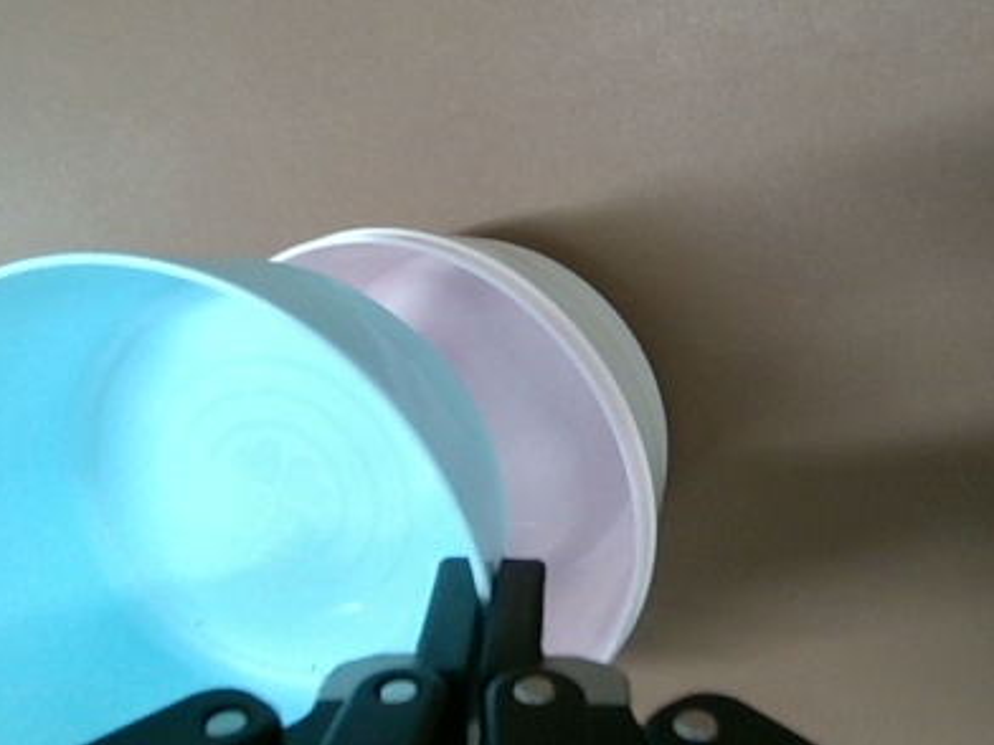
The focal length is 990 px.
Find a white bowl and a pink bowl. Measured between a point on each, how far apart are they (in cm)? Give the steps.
White bowl: at (619, 345), depth ≈ 22.2 cm
Pink bowl: at (543, 411), depth ≈ 23.4 cm
Offset in the image plane ≈ 2.4 cm
Depth offset = 23.4 − 22.2 = 1.2 cm
Straight-line distance = √(offset in the image plane² + depth offset²) = √(2.4² + 1.2²) = 2.7 cm
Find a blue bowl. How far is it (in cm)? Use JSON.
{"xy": [153, 497], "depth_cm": 19.0}
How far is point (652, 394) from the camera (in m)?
0.227
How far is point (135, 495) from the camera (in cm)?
19.0
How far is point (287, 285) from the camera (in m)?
0.156
